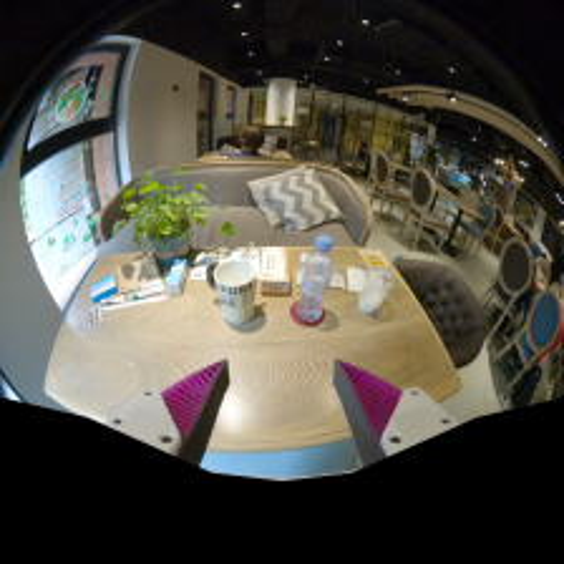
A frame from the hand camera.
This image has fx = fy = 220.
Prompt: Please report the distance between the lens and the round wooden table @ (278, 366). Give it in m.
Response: 0.4 m.

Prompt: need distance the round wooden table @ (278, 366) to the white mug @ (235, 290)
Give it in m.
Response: 0.2 m.

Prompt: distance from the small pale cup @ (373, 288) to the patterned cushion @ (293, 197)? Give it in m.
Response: 1.0 m.

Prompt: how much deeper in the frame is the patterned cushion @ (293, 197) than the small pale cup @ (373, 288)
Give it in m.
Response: 0.8 m.

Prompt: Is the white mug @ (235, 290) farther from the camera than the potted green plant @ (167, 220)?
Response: Nope.

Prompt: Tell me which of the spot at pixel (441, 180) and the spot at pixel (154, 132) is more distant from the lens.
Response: The spot at pixel (441, 180).

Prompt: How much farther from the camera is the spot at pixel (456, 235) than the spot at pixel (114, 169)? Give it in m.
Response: 1.8 m.

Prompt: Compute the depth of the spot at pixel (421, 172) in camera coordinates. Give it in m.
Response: 1.9 m.

